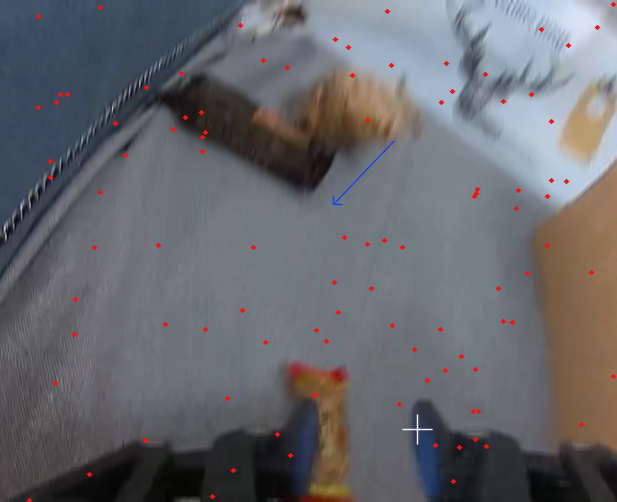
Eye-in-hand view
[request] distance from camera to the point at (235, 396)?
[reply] ~19.5 centimetres.
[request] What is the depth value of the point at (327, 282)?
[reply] ~25.9 centimetres.
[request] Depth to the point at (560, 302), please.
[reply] ~33.2 centimetres.
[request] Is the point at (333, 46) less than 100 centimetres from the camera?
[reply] Yes.
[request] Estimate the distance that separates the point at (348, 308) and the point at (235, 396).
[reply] ~8.4 centimetres.
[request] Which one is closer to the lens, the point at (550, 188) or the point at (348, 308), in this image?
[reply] The point at (348, 308).
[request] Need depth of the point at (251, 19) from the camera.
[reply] ~40.7 centimetres.
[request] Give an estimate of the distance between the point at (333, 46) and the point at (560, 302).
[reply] ~32.4 centimetres.
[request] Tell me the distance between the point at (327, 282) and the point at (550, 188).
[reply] ~36.7 centimetres.
